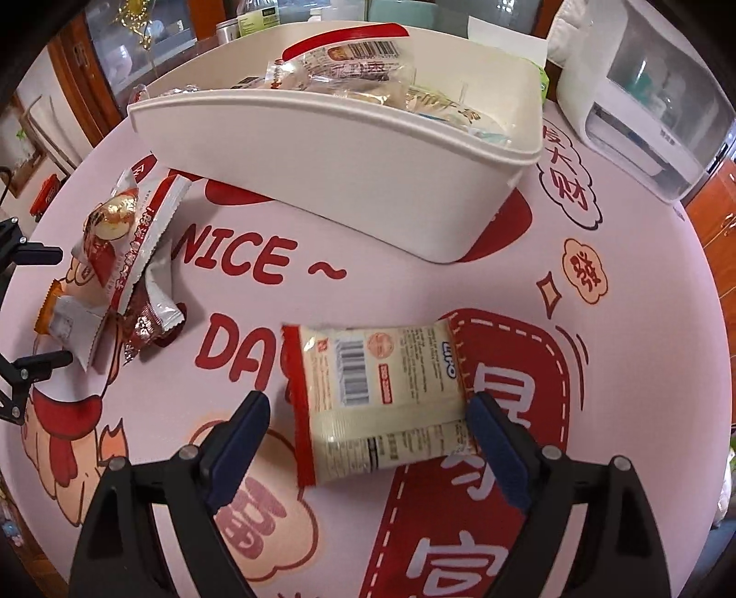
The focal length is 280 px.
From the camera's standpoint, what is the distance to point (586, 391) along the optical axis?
12.8 centimetres

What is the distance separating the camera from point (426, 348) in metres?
0.122

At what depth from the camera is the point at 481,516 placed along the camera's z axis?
0.343 feet

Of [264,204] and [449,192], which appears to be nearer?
[449,192]

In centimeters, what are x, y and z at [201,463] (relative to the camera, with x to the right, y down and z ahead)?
(-4.9, 4.3, 6.4)

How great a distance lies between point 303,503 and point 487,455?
84mm

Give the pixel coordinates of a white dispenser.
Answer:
[644,92]

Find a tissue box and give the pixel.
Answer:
(544, 83)

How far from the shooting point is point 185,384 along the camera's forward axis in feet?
0.408

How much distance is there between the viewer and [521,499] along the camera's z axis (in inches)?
2.37

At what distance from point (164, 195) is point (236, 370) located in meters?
0.121

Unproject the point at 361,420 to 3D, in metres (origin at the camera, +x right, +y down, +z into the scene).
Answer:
(-0.003, 0.043, 0.109)

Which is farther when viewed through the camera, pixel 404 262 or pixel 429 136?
pixel 404 262

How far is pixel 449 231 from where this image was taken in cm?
12.1

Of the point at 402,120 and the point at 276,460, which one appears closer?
the point at 402,120

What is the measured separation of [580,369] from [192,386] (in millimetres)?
222

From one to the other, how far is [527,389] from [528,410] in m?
0.011

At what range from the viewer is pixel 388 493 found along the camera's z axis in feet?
0.361

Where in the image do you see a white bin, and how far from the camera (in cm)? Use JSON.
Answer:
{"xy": [349, 152], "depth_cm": 10.1}

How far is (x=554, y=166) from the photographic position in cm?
20.8
